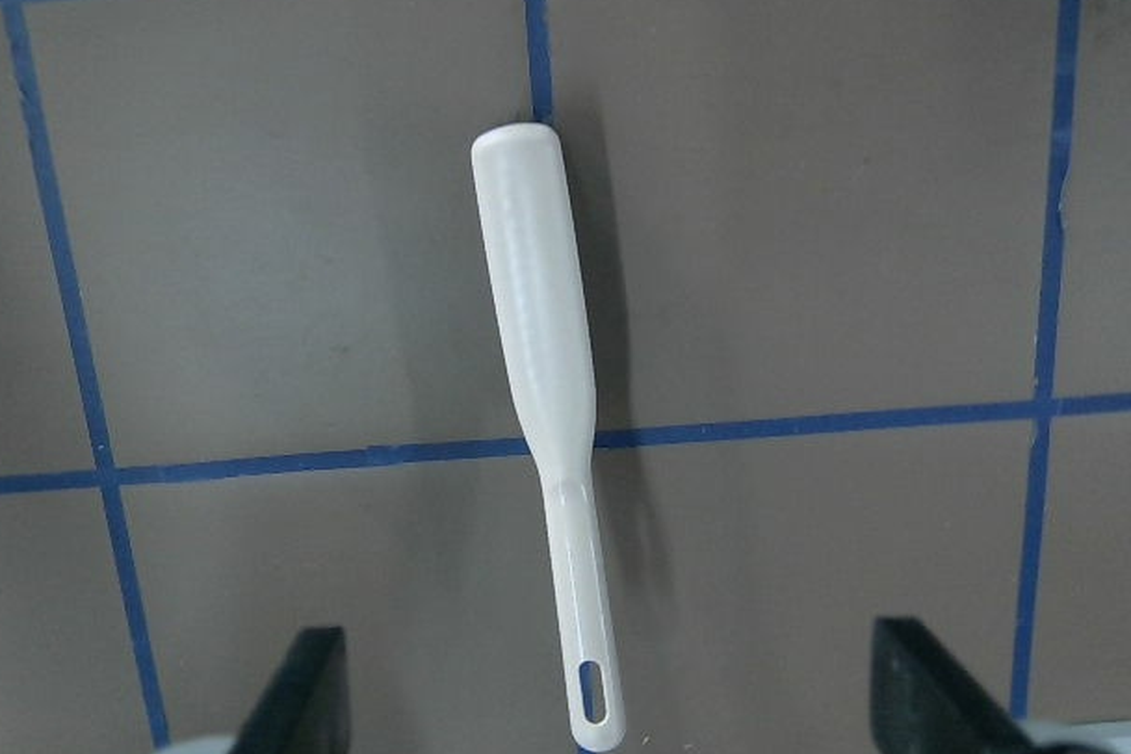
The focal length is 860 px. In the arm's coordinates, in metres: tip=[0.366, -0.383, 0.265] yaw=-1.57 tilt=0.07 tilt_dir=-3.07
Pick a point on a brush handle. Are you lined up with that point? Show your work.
Brush handle: at (519, 162)
Where the gripper would land: (569, 376)
Gap right in the picture: about -0.020 m
Gap up in the picture: about 0.092 m
Picture right, in the arm's axes = (cos(yaw), sin(yaw)) = (cos(-1.57), sin(-1.57)) = (0.001, -1.000)
Picture up, in the arm's axes = (-sin(yaw), cos(yaw)) = (1.000, 0.001)
Move = gap right * picture right + gap up * picture up = -0.020 * (0.001, -1.000) + 0.092 * (1.000, 0.001) = (0.092, 0.020) m
Goal = tip + move = (0.366, -0.383) + (0.092, 0.020) = (0.458, -0.363) m
Length of the move = sqrt(0.092^2 + 0.020^2) = 0.094 m
Lined up (within 0.02 m)? 0.094 >= 0.02, so no
